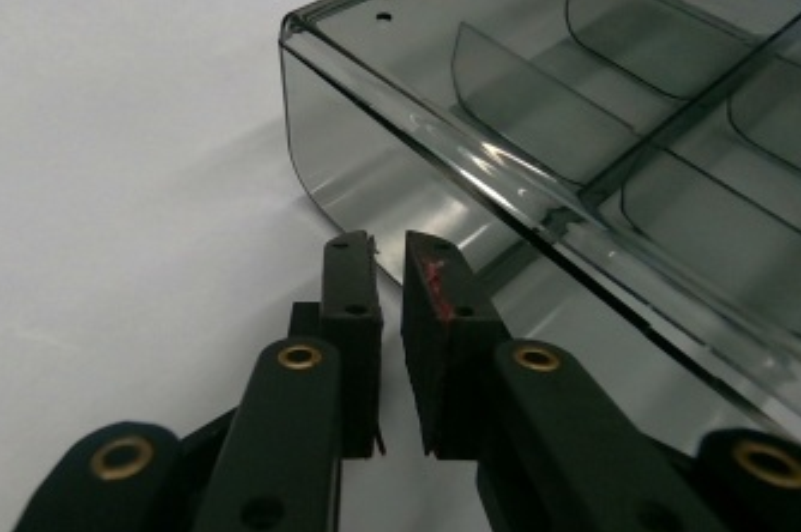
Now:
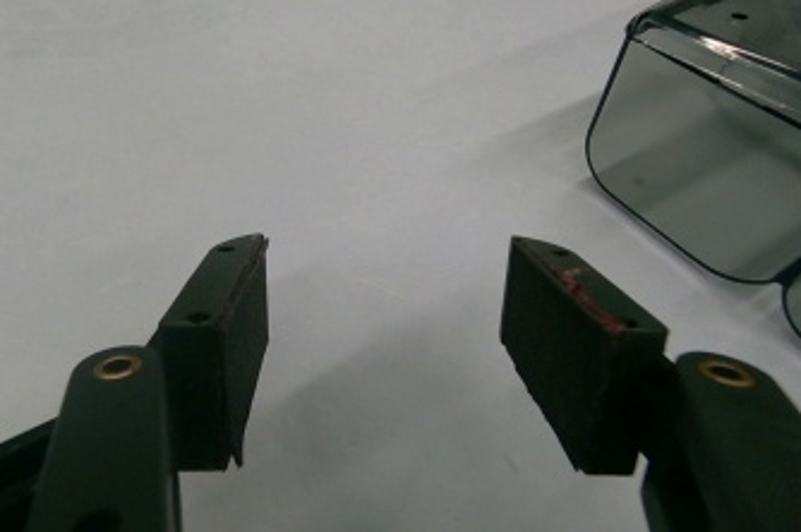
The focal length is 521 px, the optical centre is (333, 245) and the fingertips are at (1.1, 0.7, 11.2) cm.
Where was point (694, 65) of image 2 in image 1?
[340, 84]
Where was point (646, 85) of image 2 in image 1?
[321, 98]
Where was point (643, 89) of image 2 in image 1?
[319, 103]
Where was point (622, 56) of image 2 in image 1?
[283, 66]
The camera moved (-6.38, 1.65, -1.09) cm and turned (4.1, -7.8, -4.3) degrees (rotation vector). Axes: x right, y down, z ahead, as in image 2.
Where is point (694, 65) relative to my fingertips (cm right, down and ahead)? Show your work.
Same point in image 1: (340, 84)
Lens distortion: small
Corrected for the turn = (340, 84) rotated by (-4.1, 7.8, 4.3) degrees = (421, 126)
Parallax in x = 421 − 694 = -273 px
Pixels from centre = 421 − 333 = 88 px
Depth = (focal length × move right − pixels from centre × move ahead) ÷ parallax = (521 × (-6.38) − 88 × (-1.09)) ÷ (-273) = (-3323.98 − (-95.92)) ÷ (-273) = -3228.06 ÷ (-273) = 11.8 cm
Right of the camera = (x − centre x) × depth ÷ focal length = (694 − 333) × 11.8 ÷ 521 = 8.2 cm
Down from the camera = (y − centre y) × depth ÷ focal length = (65 − 245) × 11.8 ÷ 521 = -4.1 cm
From the fingertips = (right, down, depth) − fingertips = (8.2, -4.1, 11.8) − (1.1, 0.7, 11.2) = (7.1, -4.8, 0.6) cm
Would the fingertips close on that exact spot? no
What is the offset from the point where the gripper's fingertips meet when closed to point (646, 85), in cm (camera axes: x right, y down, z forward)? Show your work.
Same point in image 1: (321, 98)
Lens distortion: small
Corrected for the turn = (321, 98) rotated by (-4.1, 7.8, 4.3) degrees = (401, 139)
Parallax in x = 401 − 646 = -245 px
Pixels from centre = 401 − 333 = 68 px
Depth = (focal length × move right − pixels from centre × move ahead) ÷ parallax = (521 × (-6.38) − 68 × (-1.09)) ÷ (-245) = (-3323.98 − (-74.12)) ÷ (-245) = -3249.86 ÷ (-245) = 13.3 cm
Right of the camera ≈ 8.1 cm
Down from the camera ≈ -4.2 cm
From the fingertips = (right, down, depth) − fingertips = (8.1, -4.2, 13.3) − (1.1, 0.7, 11.2) = (7.0, -4.9, 2.1) cm
Would the fingertips close on that exact spot? no
